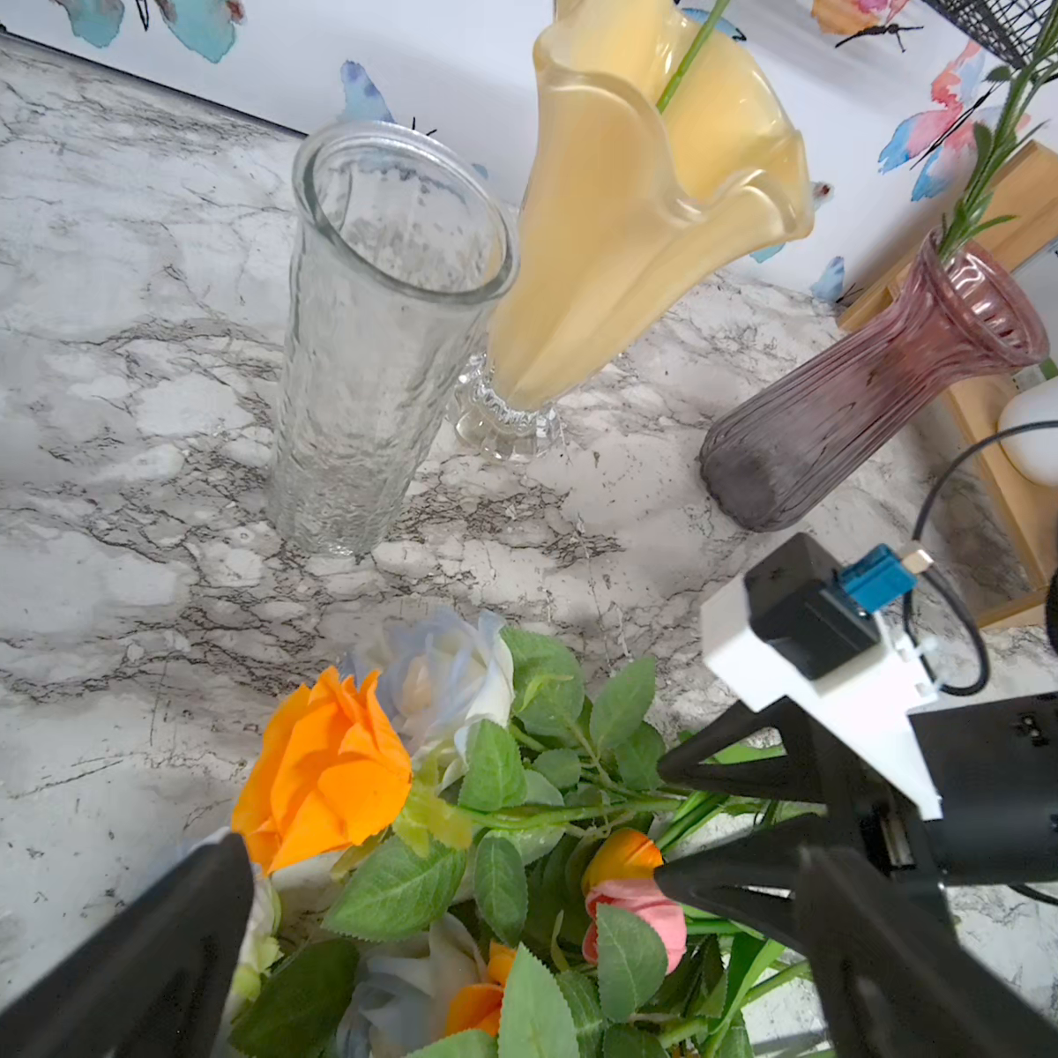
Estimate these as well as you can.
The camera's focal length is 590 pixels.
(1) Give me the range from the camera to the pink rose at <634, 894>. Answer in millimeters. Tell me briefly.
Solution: Around 234mm.
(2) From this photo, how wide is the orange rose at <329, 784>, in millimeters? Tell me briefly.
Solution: About 57mm, judging by the image.
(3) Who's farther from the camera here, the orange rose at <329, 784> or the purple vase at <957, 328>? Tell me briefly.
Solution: The purple vase is more distant.
